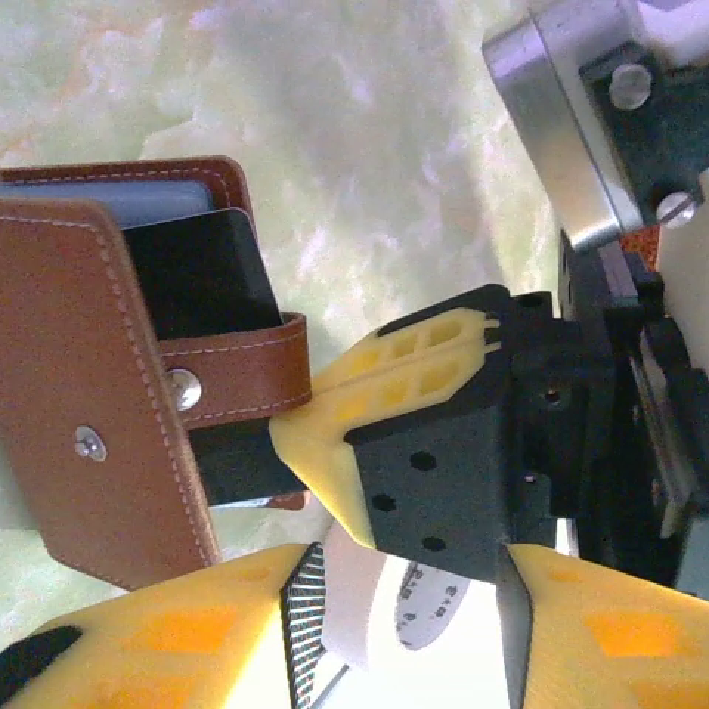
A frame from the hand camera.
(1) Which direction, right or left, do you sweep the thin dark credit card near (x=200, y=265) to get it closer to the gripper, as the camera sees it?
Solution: right
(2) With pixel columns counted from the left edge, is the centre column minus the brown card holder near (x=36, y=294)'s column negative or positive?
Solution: positive
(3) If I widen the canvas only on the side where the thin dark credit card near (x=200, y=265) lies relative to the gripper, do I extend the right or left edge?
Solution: left
